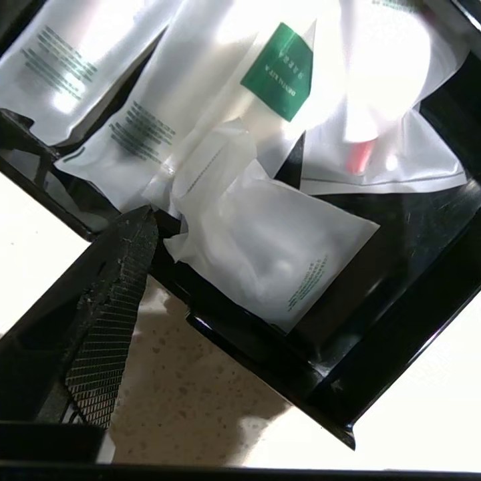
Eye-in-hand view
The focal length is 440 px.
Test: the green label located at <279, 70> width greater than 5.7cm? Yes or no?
No.
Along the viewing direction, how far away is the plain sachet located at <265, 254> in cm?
17.7cm.
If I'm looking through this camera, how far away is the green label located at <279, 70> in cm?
17.3cm.
